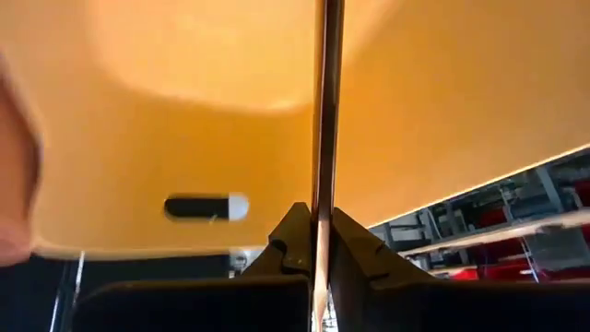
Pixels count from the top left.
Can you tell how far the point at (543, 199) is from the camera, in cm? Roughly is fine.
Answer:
about 232 cm
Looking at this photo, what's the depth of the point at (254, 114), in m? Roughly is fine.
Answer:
about 0.25 m
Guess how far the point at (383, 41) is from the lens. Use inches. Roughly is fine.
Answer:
about 8 in
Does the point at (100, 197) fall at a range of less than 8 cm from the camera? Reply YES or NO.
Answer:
NO
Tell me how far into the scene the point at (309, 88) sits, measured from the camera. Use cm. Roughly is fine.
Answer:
about 24 cm
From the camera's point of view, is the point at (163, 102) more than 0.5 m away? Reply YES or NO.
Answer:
NO
